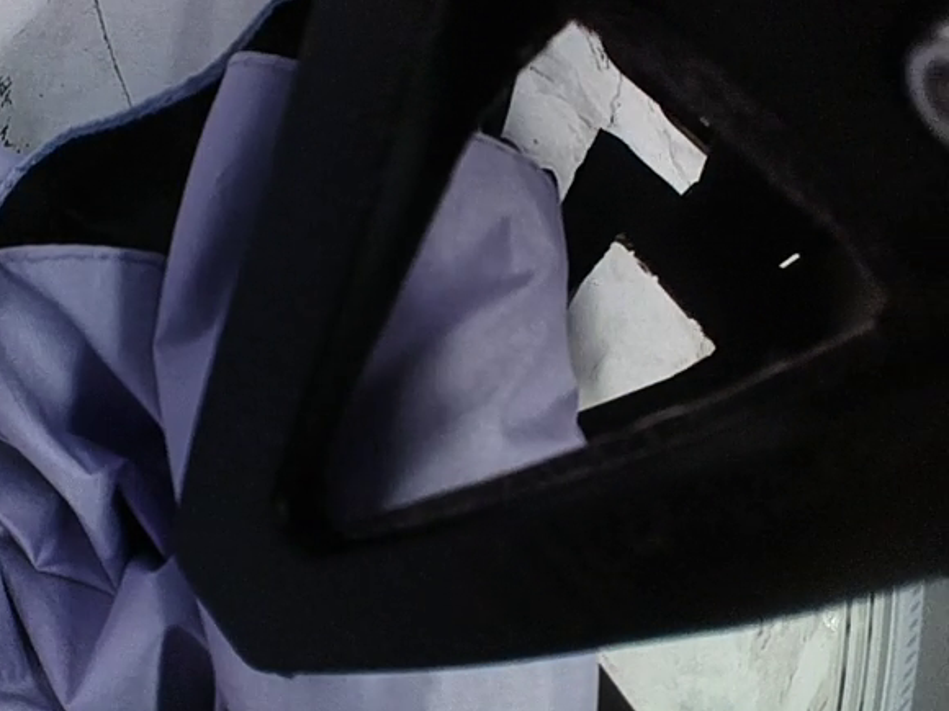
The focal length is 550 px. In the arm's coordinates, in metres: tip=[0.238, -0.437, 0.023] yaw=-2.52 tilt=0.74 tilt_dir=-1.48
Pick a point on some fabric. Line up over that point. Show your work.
Fabric: pixel (56, 360)
Spot straight below the gripper: (406, 611)
Gap right in the image ~ -0.062 m
Gap up in the image ~ 0.046 m
Image right, in the arm's axes = (cos(yaw), sin(yaw)) = (cos(-2.52), sin(-2.52)) = (-0.813, -0.582)
Image up, in the arm's axes = (-sin(yaw), cos(yaw)) = (0.582, -0.813)
Move = gap right * image right + gap up * image up = -0.062 * (-0.813, -0.582) + 0.046 * (0.582, -0.813) = (0.077, -0.001) m
New position = tip + move = (0.238, -0.437) + (0.077, -0.001) = (0.315, -0.438) m
Distance to move = sqrt(0.077**2 + (-0.001)**2) = 0.077 m
Lined up to begin with (within 0.02 m)? 0.077 >= 0.02, so no
